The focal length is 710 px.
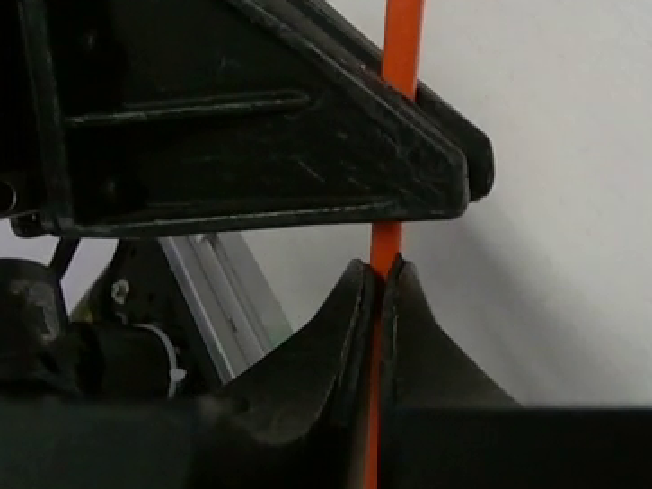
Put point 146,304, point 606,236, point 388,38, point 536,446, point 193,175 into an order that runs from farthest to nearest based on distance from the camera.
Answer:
point 146,304 > point 606,236 > point 193,175 > point 388,38 > point 536,446

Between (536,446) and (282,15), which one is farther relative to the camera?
(282,15)

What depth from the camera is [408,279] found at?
13.0cm

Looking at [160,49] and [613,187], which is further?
[613,187]

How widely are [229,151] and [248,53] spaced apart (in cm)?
2.0

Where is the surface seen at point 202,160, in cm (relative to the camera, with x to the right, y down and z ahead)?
(-2.5, -1.7, 14.6)

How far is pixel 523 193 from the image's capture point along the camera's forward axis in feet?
1.038

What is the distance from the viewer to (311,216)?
13.8 centimetres

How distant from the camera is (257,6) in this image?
5.15 inches

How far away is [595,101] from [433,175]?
20.5 cm

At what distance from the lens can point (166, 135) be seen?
5.82 inches

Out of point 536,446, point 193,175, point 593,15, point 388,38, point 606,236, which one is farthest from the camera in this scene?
point 593,15

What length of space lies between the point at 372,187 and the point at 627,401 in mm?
189

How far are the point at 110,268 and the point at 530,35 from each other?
32.1 centimetres

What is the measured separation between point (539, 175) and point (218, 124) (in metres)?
0.207

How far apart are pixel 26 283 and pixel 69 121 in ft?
0.777

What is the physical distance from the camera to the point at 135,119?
0.472ft

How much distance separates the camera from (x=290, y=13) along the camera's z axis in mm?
136

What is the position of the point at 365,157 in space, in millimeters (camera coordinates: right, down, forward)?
(8, -17, 133)

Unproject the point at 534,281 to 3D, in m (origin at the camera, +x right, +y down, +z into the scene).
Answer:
(0.092, 0.016, 0.305)

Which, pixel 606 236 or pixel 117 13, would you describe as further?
pixel 606 236

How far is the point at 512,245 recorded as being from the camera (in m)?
0.315

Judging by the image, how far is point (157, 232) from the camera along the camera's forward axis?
0.147m
